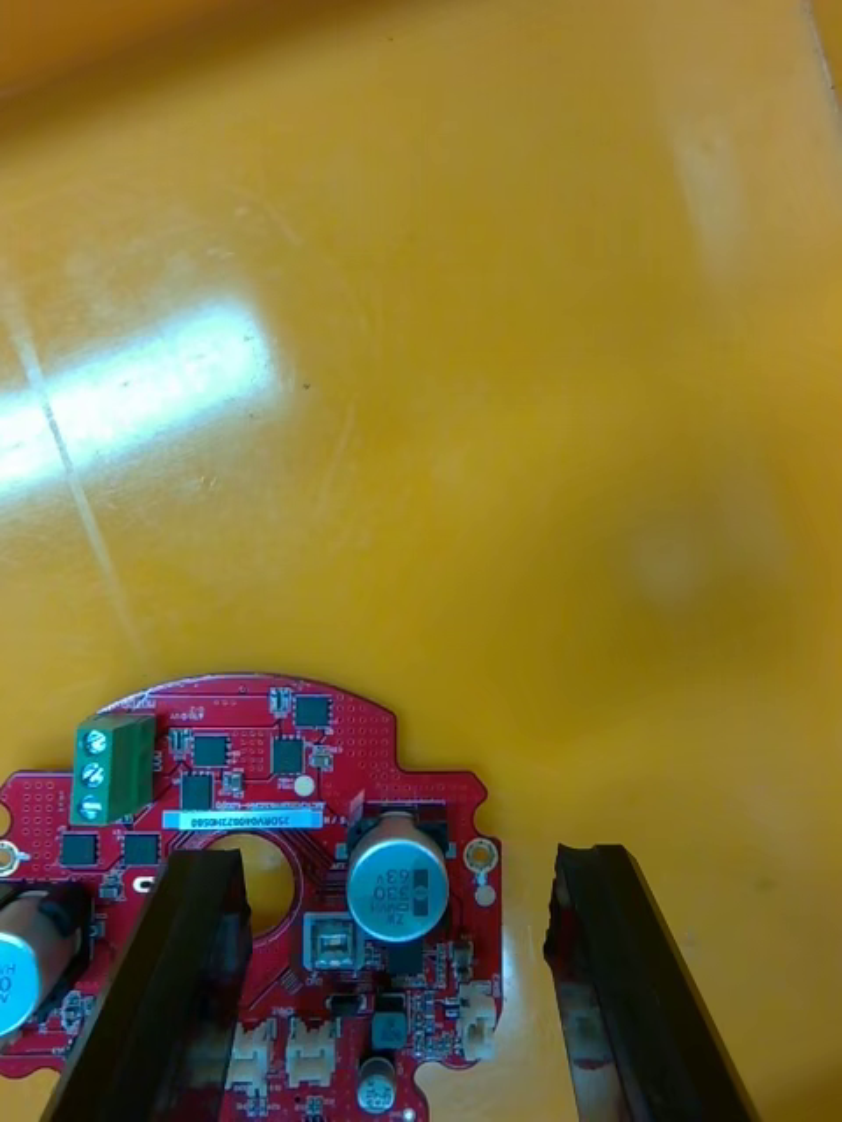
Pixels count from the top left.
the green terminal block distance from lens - 11.0 cm
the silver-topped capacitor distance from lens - 10.6 cm
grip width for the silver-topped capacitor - 1.5 cm
